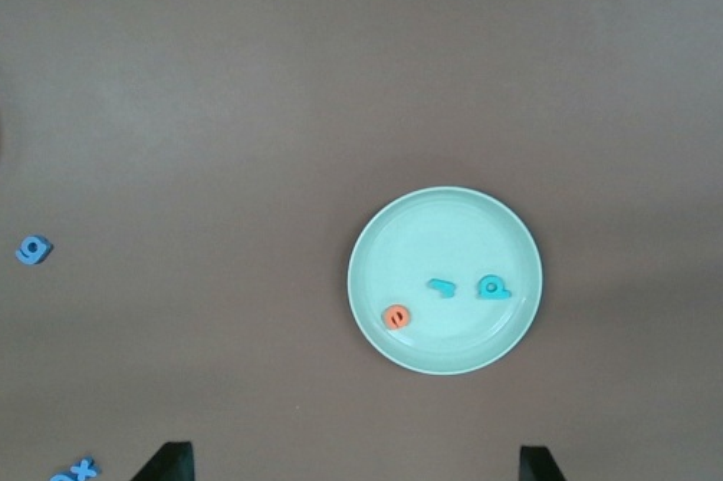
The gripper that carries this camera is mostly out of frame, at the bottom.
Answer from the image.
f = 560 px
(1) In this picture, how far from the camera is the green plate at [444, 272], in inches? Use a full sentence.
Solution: In this image, the depth of the green plate is roughly 23.1 inches.
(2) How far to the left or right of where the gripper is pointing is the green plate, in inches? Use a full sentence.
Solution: The side offset from the fingertips to the green plate works out to 2.5 inches right.
